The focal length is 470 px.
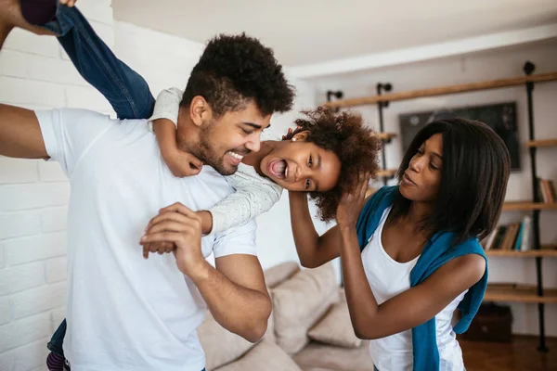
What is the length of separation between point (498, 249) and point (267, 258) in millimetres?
2290

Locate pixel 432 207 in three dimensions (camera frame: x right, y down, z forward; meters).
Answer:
(0.50, 0.07, 1.54)

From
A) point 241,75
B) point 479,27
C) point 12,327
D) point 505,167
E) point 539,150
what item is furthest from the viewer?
point 539,150

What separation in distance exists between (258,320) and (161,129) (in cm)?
53

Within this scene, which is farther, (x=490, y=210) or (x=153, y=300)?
(x=490, y=210)

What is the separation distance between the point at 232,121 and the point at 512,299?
4.28m

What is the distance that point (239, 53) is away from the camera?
114 centimetres

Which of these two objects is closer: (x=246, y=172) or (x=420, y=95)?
(x=246, y=172)

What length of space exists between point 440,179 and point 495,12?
2.46 m

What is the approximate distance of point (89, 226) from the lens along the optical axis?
1.11 meters

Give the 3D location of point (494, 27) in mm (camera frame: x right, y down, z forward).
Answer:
(1737, -1274, 3807)

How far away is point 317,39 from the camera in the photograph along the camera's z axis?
3746 millimetres

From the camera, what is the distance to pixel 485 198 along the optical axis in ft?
4.56

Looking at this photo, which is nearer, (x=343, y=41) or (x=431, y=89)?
(x=343, y=41)

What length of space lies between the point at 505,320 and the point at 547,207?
1.21 meters

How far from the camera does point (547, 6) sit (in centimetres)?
325

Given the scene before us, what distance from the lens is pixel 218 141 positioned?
118 centimetres

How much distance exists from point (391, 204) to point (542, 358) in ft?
12.0

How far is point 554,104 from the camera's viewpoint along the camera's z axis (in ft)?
15.3

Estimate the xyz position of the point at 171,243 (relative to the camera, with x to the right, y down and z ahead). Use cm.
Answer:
(-22, 12, 95)

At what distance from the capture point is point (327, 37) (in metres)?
3.71

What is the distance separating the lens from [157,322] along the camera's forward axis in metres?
1.15

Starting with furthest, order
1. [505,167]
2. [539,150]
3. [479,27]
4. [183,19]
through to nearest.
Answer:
[539,150] → [479,27] → [183,19] → [505,167]
